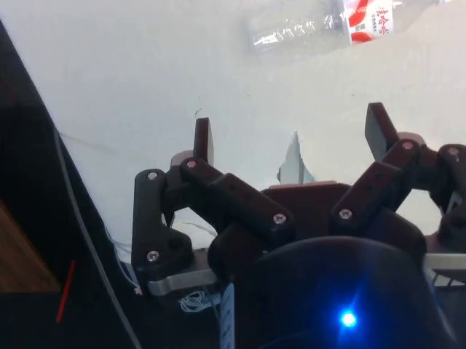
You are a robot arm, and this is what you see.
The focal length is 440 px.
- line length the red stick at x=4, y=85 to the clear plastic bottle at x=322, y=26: 975 mm
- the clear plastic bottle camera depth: 557 mm
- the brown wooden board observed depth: 1053 mm
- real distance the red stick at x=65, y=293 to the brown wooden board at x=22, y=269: 146 mm
